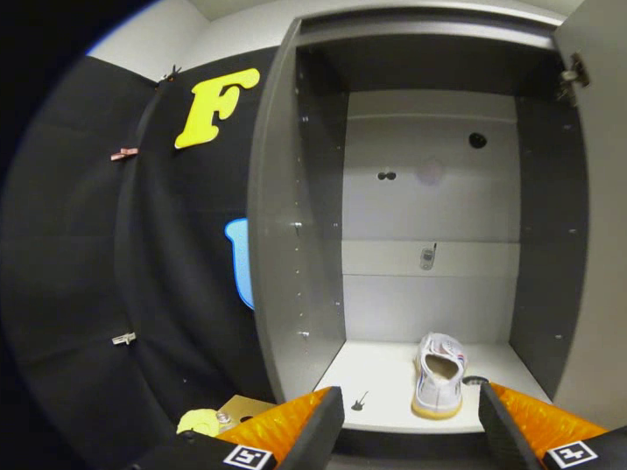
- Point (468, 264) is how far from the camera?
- 46.9 cm
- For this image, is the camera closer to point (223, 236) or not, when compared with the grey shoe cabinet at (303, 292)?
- No
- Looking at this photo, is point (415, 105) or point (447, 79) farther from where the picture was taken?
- Point (415, 105)
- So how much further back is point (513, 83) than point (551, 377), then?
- 13.8 cm
